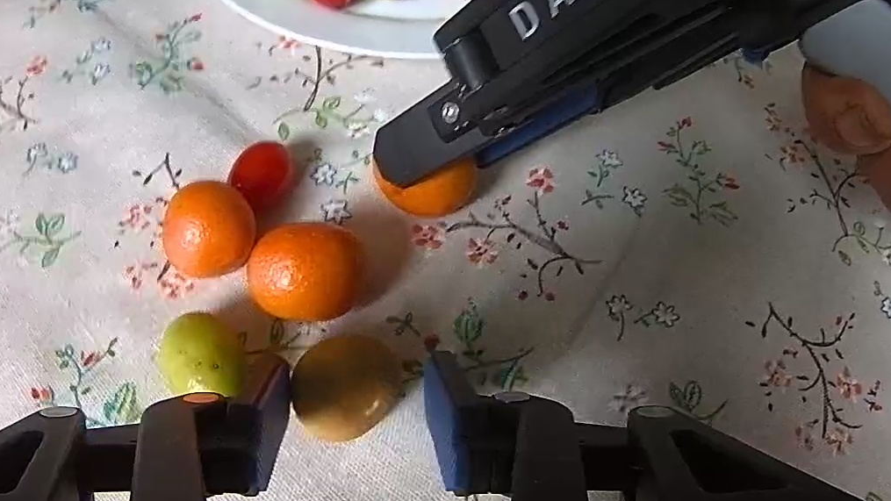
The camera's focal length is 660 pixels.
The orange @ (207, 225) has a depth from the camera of 185 mm.
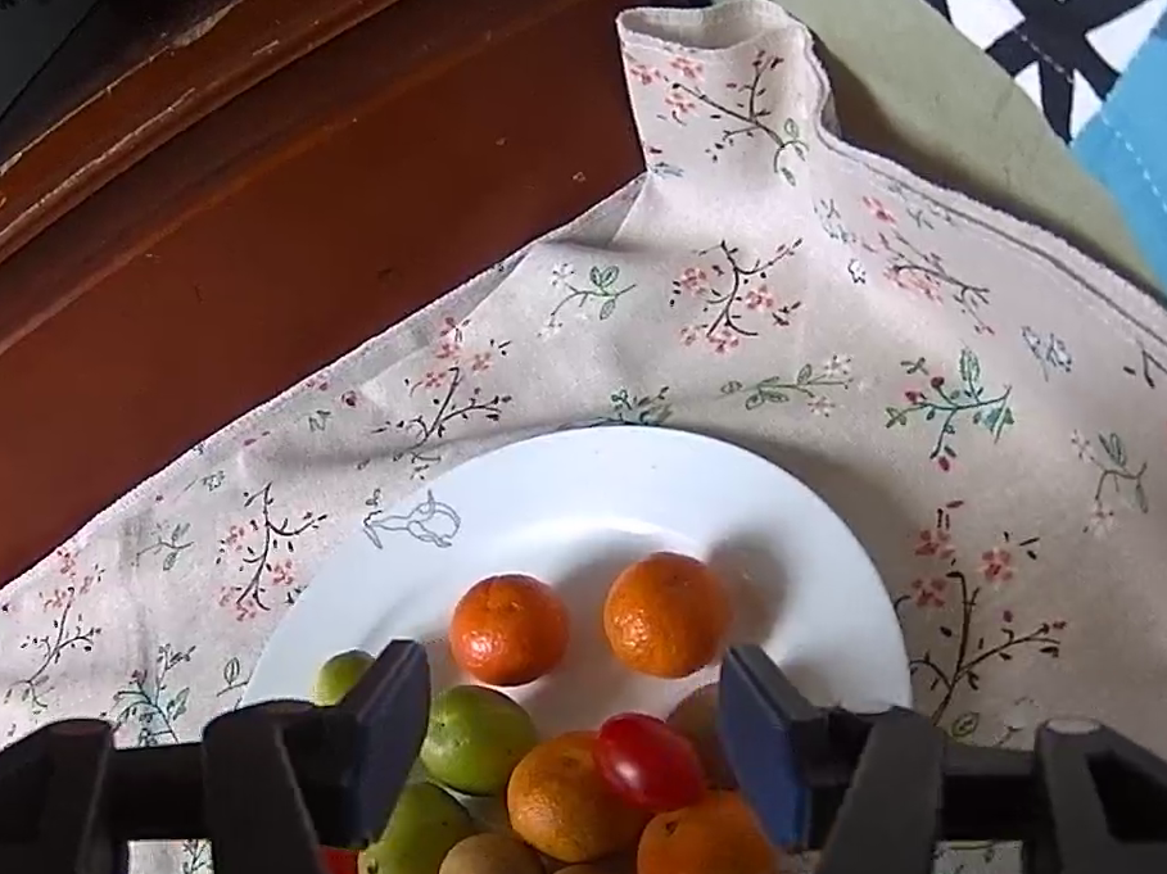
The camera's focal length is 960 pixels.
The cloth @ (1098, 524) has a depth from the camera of 229 mm.
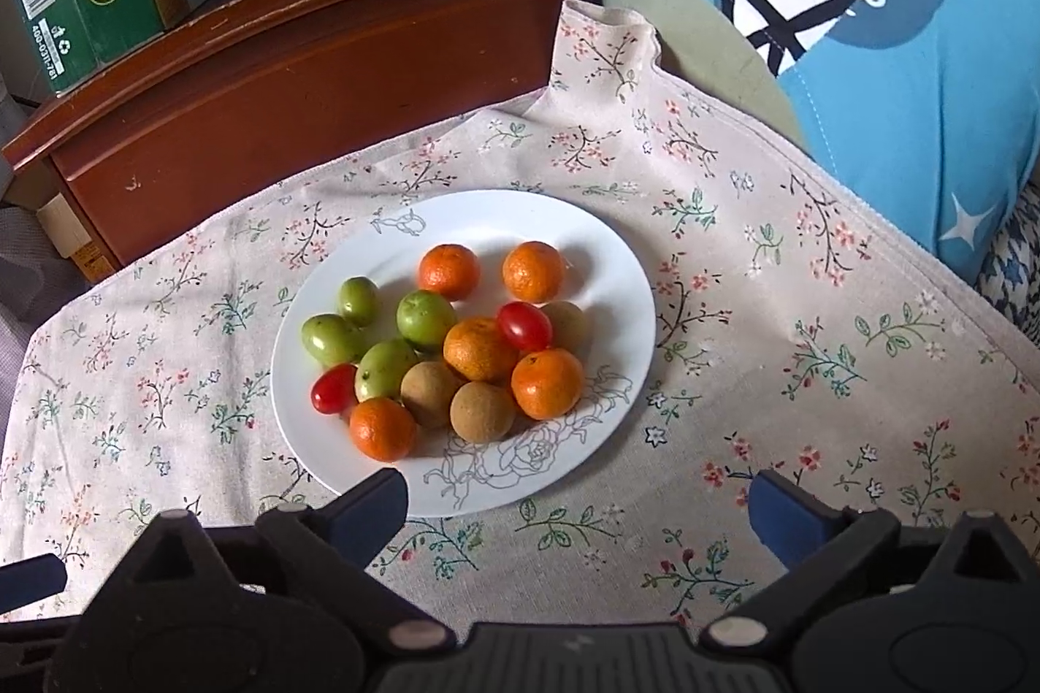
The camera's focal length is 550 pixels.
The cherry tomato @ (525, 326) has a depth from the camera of 237 mm.
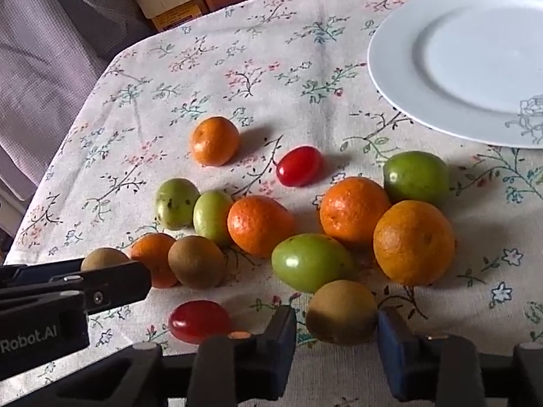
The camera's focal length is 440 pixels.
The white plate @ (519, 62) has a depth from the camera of 256 mm.
